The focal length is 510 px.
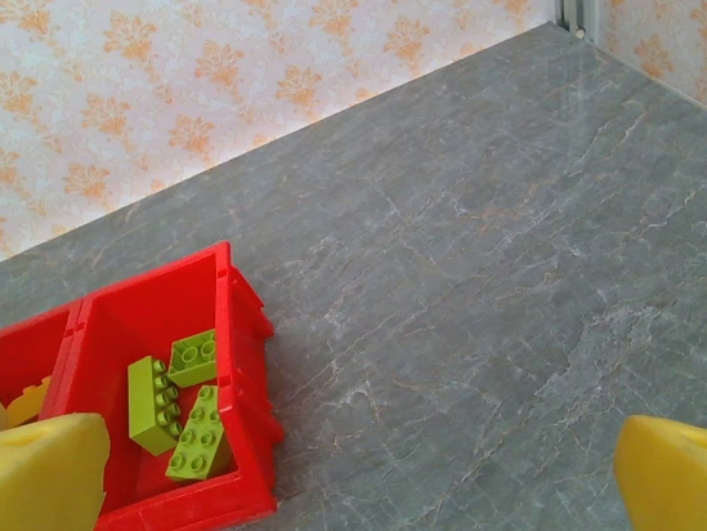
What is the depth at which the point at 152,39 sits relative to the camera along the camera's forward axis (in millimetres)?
533

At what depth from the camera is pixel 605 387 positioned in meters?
0.292

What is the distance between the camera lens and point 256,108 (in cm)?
60.6

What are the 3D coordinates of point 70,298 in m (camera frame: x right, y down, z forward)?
(-0.295, 0.034, 0.527)

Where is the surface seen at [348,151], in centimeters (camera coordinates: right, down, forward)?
(-0.5, -12.3, 54.1)

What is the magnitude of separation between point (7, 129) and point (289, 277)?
0.386 meters

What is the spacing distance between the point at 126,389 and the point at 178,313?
0.215 feet

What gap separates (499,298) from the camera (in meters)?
0.357

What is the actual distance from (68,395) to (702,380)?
1.232 feet

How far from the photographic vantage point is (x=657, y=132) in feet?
1.353

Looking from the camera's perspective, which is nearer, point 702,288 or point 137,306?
point 702,288

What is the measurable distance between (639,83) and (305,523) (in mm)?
468

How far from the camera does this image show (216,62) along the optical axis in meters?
0.563

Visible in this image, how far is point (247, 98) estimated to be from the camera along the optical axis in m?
0.596

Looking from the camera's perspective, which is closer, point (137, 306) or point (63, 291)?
point (137, 306)

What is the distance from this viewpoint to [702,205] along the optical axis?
0.351 m

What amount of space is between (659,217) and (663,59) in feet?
0.863

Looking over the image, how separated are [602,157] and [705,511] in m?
0.398

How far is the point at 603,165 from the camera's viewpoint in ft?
1.339

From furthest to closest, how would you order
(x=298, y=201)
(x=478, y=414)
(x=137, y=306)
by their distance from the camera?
(x=298, y=201) > (x=137, y=306) > (x=478, y=414)

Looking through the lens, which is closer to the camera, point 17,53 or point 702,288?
point 702,288

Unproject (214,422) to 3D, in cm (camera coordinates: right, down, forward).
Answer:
(-9.2, 10.4, 33.8)

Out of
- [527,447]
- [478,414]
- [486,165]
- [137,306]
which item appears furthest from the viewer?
[486,165]
